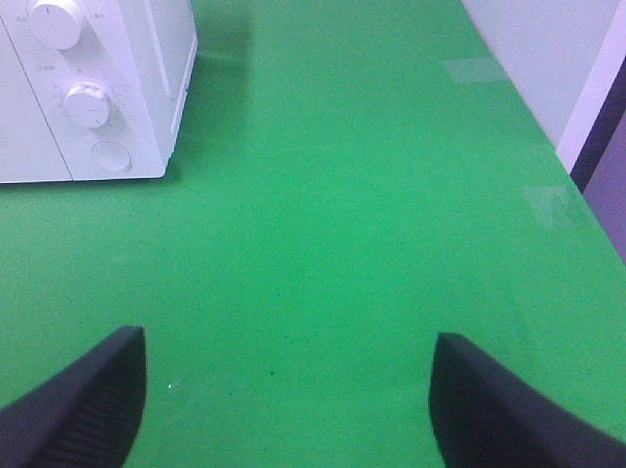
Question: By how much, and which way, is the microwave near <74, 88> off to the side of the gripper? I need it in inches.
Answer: Left 6.9 inches.

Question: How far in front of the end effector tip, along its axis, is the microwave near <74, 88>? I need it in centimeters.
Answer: Around 35.4 centimeters.

